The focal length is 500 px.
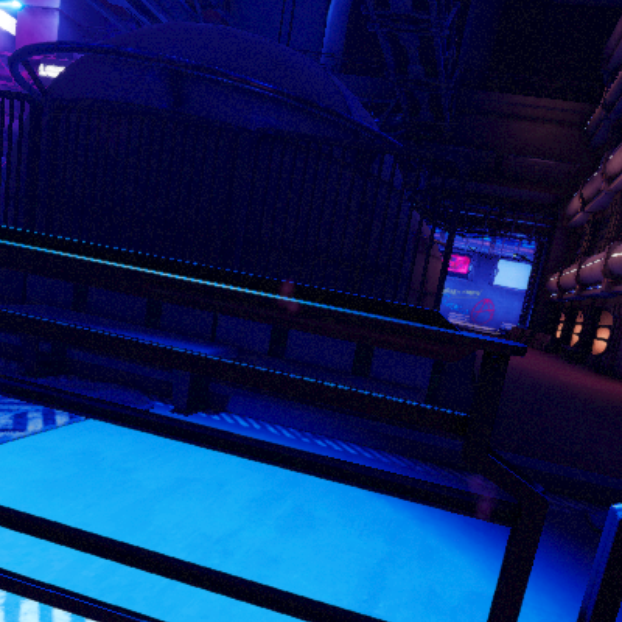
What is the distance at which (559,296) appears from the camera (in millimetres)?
26471

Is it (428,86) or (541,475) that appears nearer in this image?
(541,475)

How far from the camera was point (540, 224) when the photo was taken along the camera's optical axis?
35145 mm

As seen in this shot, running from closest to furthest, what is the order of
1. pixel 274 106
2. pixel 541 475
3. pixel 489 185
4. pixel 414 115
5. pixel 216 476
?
pixel 216 476 → pixel 541 475 → pixel 274 106 → pixel 414 115 → pixel 489 185

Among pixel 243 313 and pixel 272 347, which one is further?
pixel 272 347

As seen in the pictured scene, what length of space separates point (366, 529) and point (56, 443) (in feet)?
7.38

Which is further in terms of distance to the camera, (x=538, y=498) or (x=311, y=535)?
(x=311, y=535)

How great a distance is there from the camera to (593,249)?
1009 inches

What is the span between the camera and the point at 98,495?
2934 mm

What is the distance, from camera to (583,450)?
17.4ft

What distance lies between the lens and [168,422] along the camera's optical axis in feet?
3.97

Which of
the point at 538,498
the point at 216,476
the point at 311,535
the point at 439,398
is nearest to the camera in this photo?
the point at 538,498

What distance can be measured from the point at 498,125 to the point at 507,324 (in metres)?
23.7

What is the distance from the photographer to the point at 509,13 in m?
43.5

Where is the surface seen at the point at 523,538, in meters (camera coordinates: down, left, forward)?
(0.47, -0.44, 0.93)

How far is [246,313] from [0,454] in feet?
9.90

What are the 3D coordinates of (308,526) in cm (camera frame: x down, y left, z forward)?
(130, 1, 286)

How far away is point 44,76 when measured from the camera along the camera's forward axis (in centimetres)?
3965

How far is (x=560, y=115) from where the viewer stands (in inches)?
1236

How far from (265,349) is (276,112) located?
3.95 meters

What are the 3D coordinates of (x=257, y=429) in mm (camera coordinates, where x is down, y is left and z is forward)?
(1125, 481, 4598)

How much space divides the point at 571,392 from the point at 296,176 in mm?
7405

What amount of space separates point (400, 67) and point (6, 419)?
23.6 metres
